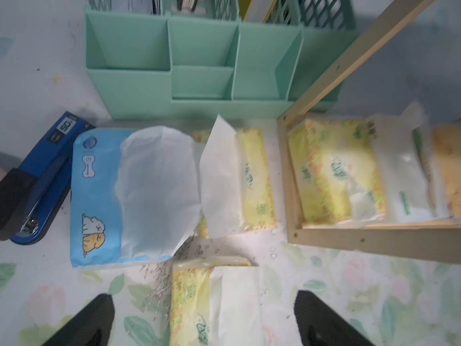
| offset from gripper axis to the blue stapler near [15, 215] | left: 185 mm / down: 21 mm |
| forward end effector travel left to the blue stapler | 95 mm |
